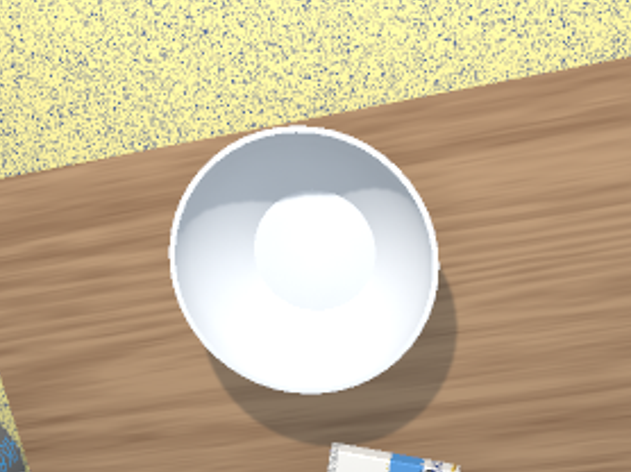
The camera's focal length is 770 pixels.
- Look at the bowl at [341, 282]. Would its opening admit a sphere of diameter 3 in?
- Yes.
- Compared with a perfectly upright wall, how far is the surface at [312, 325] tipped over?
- 51 deg.
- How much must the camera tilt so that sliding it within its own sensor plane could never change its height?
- 14 deg.
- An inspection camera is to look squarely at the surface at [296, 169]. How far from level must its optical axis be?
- 48 deg.
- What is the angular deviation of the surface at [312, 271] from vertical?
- 90 deg.
